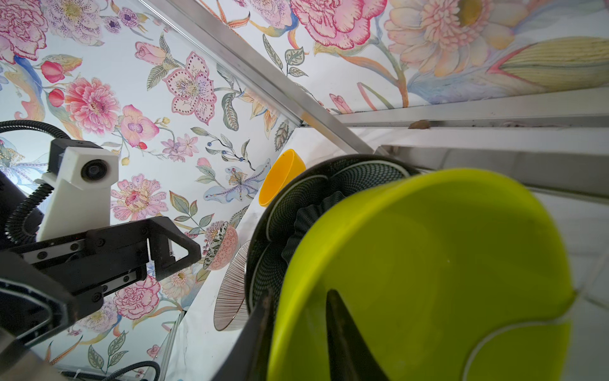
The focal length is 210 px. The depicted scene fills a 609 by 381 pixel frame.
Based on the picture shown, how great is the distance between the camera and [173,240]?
226mm

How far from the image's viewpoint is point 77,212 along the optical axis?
19.3cm

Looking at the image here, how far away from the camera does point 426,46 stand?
0.690 feet

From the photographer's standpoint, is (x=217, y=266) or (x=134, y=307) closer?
(x=217, y=266)

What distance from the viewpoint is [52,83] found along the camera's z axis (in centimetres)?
52.7

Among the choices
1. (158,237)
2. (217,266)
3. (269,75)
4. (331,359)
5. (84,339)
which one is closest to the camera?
(331,359)

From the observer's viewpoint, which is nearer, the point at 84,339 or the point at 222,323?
the point at 222,323

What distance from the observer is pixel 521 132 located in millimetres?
169

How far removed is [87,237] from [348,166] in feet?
0.815

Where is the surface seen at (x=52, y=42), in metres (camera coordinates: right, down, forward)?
(-0.589, -0.312, 0.511)

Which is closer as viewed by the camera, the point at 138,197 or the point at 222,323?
the point at 222,323

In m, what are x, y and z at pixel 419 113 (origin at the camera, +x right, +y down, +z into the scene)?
(0.159, -0.082, 0.276)

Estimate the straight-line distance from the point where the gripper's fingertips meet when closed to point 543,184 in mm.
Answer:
125

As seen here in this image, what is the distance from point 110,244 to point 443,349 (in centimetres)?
27.5

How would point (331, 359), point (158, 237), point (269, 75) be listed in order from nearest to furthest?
point (331, 359) → point (269, 75) → point (158, 237)

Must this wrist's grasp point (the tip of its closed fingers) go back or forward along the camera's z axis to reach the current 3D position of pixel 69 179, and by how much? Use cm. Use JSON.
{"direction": "forward", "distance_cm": 8.6}

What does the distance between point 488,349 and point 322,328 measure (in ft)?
0.225

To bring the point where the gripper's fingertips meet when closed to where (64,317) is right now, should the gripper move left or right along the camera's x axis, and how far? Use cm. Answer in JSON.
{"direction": "left", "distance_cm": 13.9}

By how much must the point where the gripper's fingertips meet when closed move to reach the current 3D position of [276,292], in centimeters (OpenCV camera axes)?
(-0.9, 0.3, 1.5)

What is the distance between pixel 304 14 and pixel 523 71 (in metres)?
0.242

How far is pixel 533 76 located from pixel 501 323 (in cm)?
19.1

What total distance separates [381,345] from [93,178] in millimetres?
256

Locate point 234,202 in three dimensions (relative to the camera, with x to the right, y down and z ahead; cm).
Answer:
(-21.1, 6.8, 72.6)

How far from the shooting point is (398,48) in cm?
23.4

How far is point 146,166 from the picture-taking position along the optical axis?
0.626 meters

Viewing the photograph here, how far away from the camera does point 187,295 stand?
29.21 inches

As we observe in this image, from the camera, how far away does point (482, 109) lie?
208 mm
